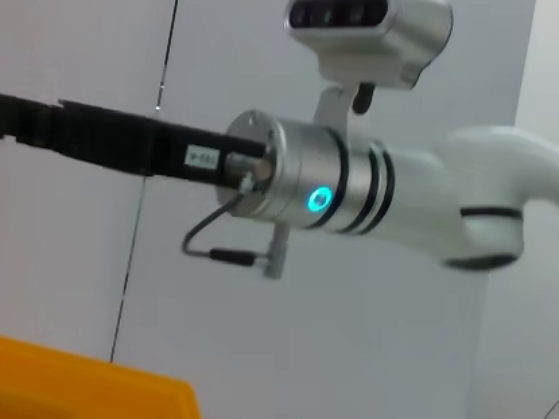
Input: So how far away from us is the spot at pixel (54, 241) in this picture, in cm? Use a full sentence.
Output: From the lens, the spot at pixel (54, 241) is about 80.3 cm away.
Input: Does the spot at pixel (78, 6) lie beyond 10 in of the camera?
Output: yep
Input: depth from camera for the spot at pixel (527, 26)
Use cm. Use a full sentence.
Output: The spot at pixel (527, 26) appears at a camera distance of 89.0 cm.
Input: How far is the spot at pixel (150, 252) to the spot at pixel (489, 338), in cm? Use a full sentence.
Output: Between the spot at pixel (150, 252) and the spot at pixel (489, 338), the distance is 169.4 cm.
